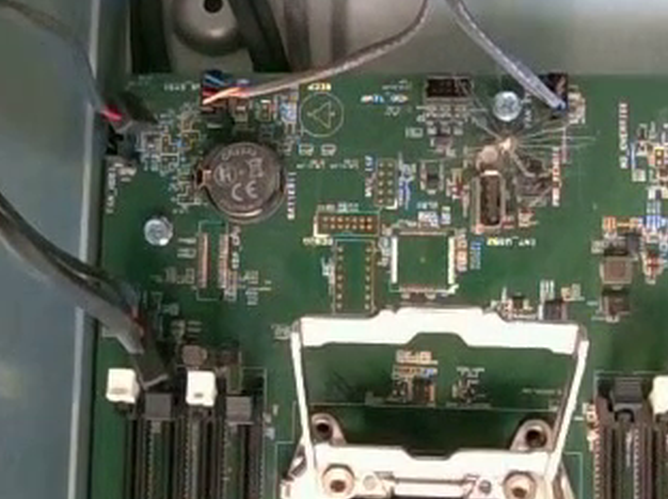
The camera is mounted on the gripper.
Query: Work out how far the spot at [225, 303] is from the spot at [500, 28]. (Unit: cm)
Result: 11.2 centimeters
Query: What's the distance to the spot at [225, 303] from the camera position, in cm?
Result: 23.1 centimeters
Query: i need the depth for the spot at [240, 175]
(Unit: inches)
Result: 8.9 inches
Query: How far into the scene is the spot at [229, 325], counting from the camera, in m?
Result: 0.231 meters
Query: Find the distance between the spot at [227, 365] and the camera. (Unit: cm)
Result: 22.9 centimeters
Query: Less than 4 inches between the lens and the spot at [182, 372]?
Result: no
